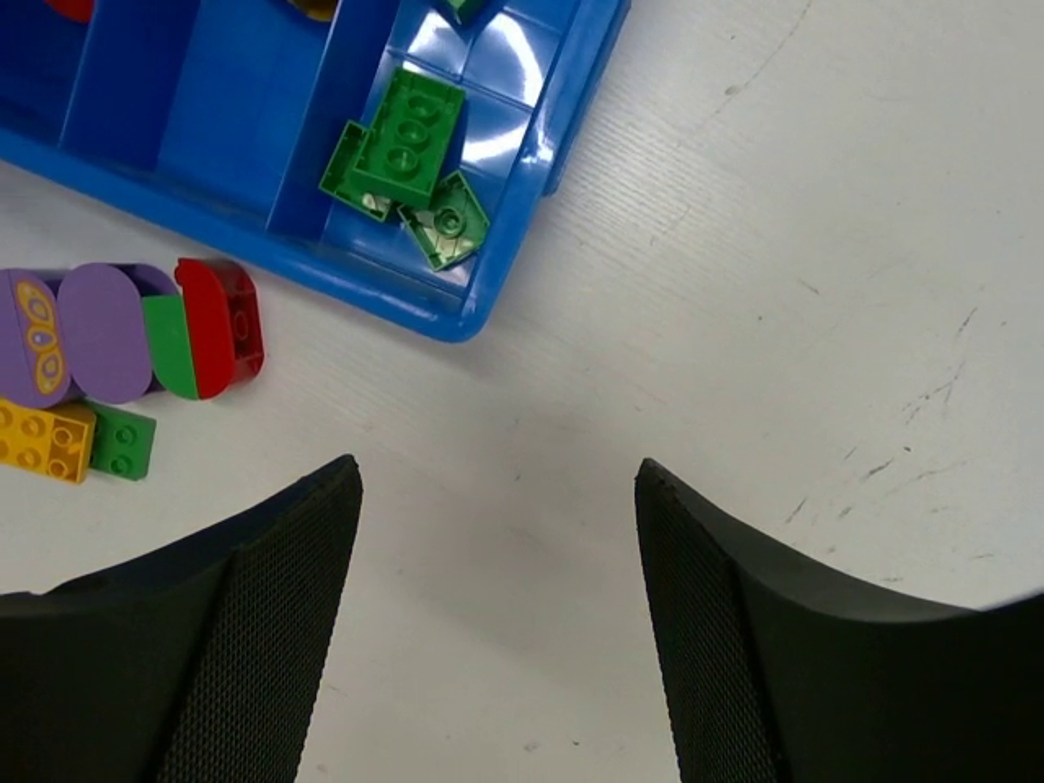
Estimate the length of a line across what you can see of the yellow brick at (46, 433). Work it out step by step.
Physical size ≈ 3.2 cm
Opposite edges: (45, 475), (48, 410)
Size in pixels = sqrt((48 - 45)^2 + (475 - 410)^2) = 65 px
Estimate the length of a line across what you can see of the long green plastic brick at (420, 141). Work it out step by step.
Physical size ≈ 3.3 cm
Opposite edges: (372, 125), (447, 151)
Size in pixels = sqrt((447 - 372)^2 + (151 - 125)^2) = 79 px
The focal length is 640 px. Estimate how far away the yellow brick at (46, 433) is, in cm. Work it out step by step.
Distance from the camera = focal length * physical size / size in pixels = 640 * 3.2 / 65 = 31.5 cm
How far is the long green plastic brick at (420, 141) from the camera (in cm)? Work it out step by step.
Distance from the camera = focal length * physical size / size in pixels = 640 * 3.3 / 79 = 26.7 cm
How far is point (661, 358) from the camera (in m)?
0.308
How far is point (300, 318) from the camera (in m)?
0.310
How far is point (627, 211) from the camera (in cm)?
29.5
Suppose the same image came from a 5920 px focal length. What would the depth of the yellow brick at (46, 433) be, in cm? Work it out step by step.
Distance from the camera = focal length * physical size / size in pixels = 5920 * 3.2 / 65 = 291.4 cm
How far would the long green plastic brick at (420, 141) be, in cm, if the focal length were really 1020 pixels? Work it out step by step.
Distance from the camera = focal length * physical size / size in pixels = 1020 * 3.3 / 79 = 42.6 cm
